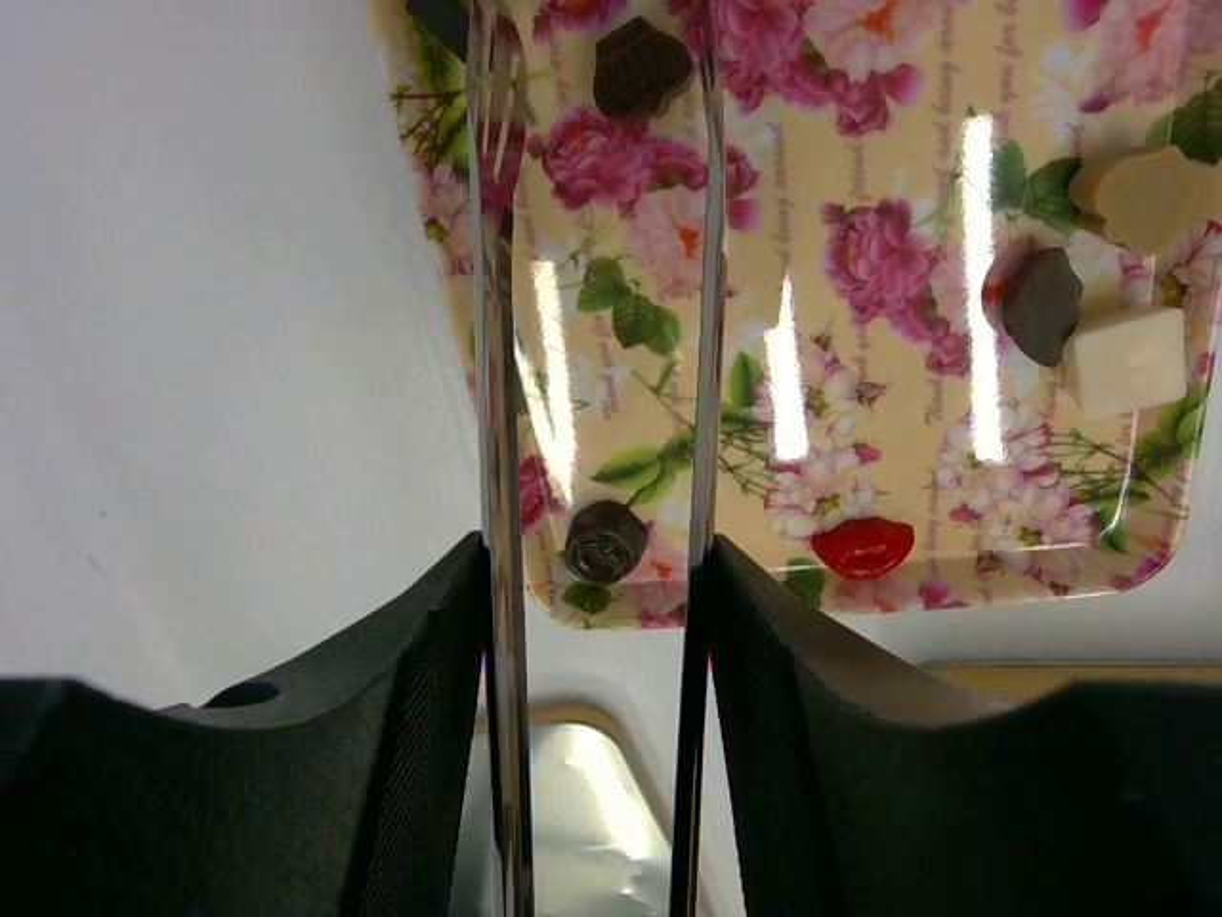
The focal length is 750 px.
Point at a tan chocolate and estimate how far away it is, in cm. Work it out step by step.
Pixel: (1135, 195)
Opposite edges: (1134, 149), (1161, 251)
Span in pixels = sqrt((1161 - 1134)^2 + (251 - 149)^2) = 106 px
Real span: about 2.7 cm
Depth = focal length * real span / span in pixels = 750 * 2.7 / 106 = 19.1 cm
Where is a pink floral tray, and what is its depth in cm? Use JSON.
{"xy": [909, 134], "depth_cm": 20.0}
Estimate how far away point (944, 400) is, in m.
0.232
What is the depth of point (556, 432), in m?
0.256
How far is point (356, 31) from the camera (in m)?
0.210
